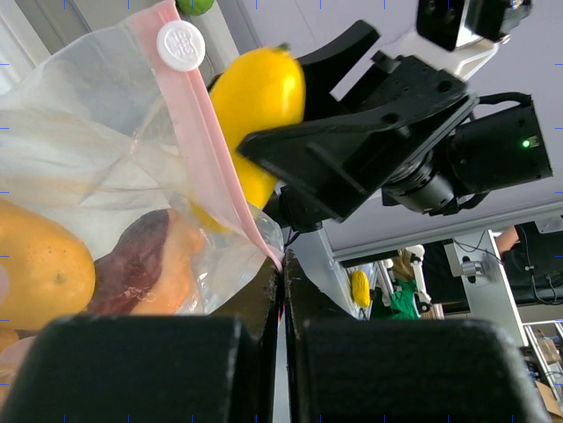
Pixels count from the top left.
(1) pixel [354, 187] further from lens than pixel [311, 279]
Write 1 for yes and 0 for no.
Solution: 0
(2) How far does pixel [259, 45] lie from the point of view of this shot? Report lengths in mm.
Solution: Roughly 816 millimeters
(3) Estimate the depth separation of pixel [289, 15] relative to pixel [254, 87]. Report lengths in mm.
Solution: Roughly 578 millimeters
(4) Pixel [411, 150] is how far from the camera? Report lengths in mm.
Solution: Roughly 194 millimeters
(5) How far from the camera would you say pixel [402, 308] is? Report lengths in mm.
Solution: Roughly 1431 millimeters
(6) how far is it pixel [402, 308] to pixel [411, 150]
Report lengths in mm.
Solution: Roughly 1376 millimeters
